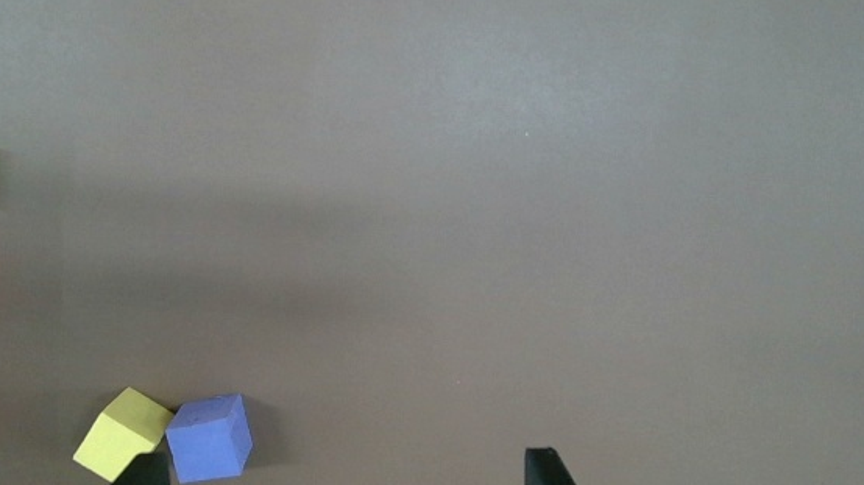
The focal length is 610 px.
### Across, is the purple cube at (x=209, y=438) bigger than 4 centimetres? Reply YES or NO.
YES.

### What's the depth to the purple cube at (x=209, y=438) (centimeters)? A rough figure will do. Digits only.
57

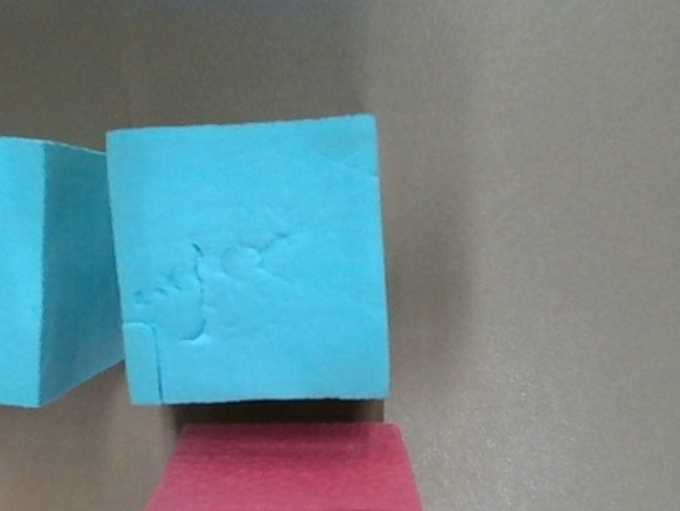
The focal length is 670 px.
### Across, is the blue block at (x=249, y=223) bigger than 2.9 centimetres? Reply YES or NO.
YES.

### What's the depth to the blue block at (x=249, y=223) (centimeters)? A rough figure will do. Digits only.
14

